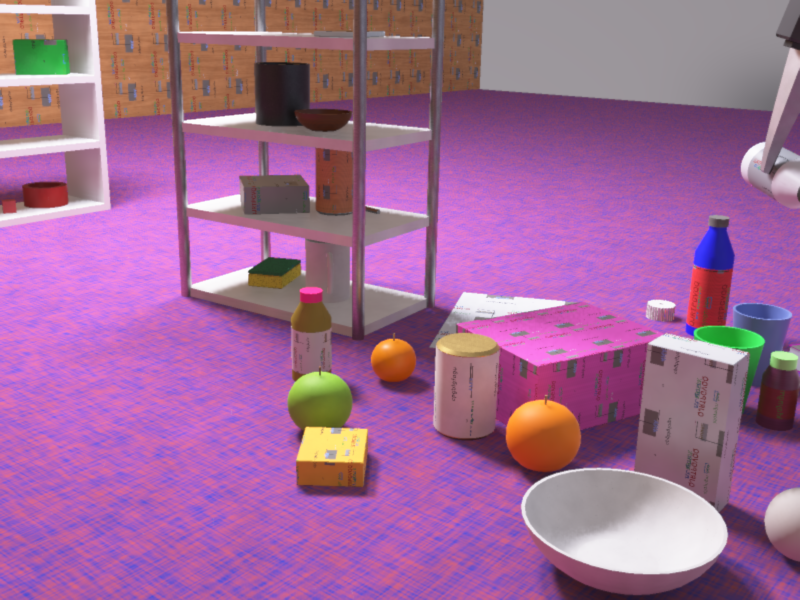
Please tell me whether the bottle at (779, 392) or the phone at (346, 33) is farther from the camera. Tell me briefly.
The phone, by depth.
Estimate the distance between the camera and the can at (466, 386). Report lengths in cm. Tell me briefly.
I'd estimate 104 centimetres.
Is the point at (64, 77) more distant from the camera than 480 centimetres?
nope
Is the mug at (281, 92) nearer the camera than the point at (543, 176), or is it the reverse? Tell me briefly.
The mug at (281, 92) is nearer the lens.
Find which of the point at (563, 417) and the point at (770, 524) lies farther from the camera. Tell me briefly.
The point at (563, 417) is deeper.
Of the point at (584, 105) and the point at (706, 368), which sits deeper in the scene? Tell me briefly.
It would be the point at (584, 105).
